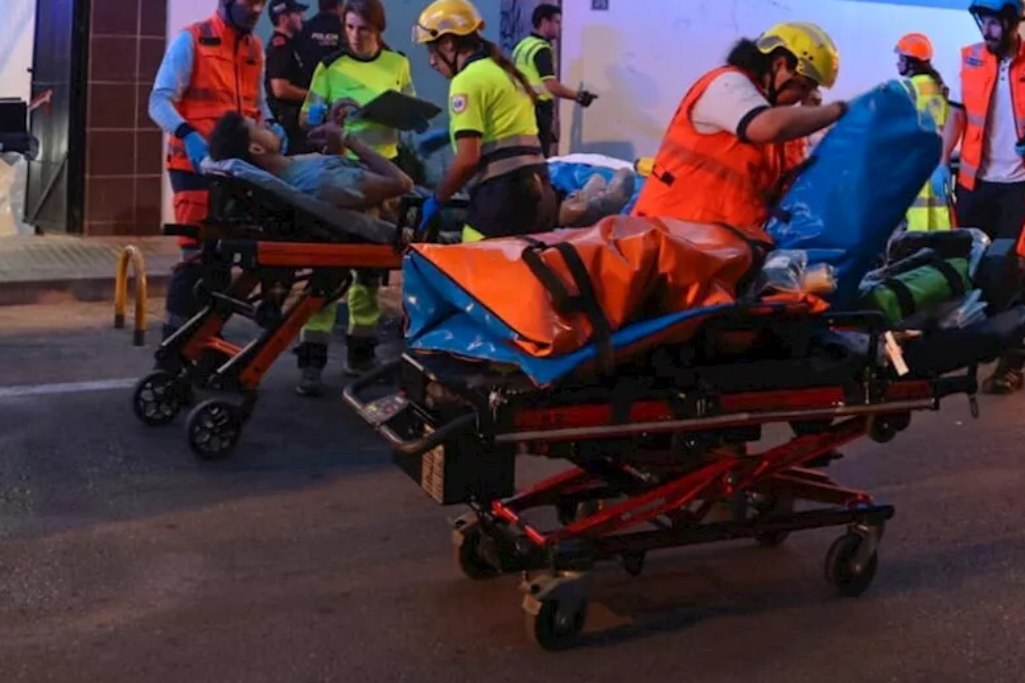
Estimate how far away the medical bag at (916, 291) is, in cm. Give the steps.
Opposite edges: (866, 304), (970, 279)
True span ≈ 32.4 cm
Apparent span = √((970 − 866)² + (304 − 279)²) = 107 px
Focal length ≈ 1480 px
Depth = focal length × true span / apparent span = 1480 × 32.4 / 107 = 448.1 cm
